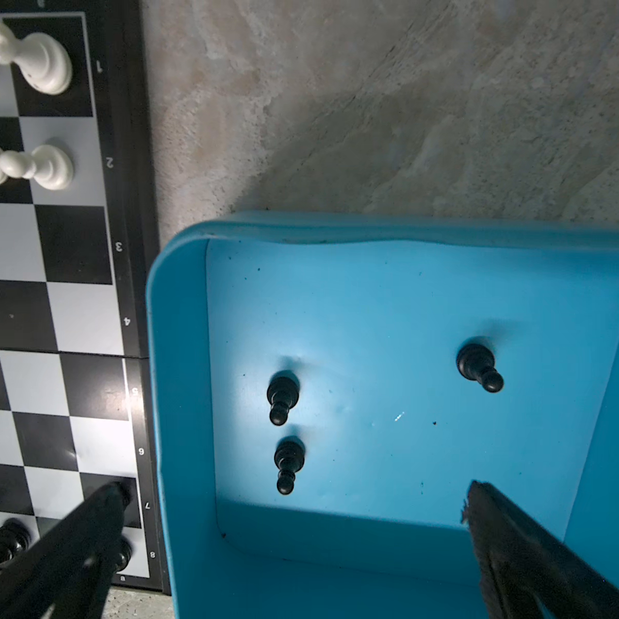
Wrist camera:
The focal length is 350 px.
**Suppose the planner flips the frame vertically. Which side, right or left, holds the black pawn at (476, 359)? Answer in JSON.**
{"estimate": "right"}

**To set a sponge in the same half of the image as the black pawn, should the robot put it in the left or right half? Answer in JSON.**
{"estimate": "right"}

